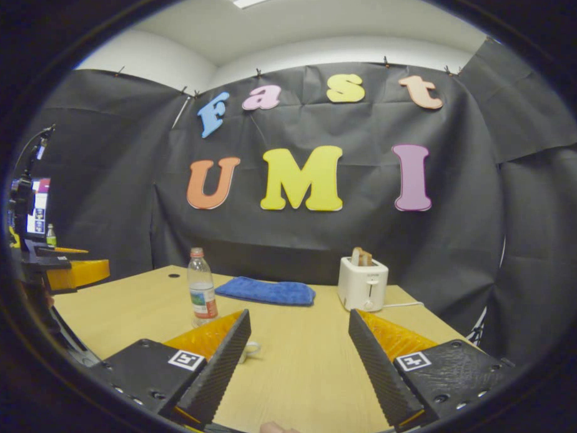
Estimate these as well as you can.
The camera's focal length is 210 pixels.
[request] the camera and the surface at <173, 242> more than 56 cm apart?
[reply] yes
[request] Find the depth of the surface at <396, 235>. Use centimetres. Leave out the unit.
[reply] 76.2
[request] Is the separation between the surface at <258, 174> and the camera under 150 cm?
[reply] yes
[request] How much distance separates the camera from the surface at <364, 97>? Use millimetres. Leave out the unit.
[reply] 845
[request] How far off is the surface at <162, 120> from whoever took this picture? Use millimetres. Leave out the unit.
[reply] 1138
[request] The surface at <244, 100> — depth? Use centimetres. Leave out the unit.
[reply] 109.9
